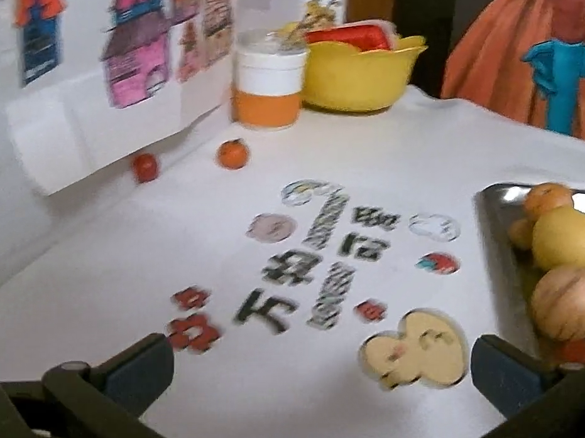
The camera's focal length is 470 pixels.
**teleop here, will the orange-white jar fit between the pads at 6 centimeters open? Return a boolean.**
false

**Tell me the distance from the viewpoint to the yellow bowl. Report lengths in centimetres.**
55.3

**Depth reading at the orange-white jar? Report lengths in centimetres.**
48.9

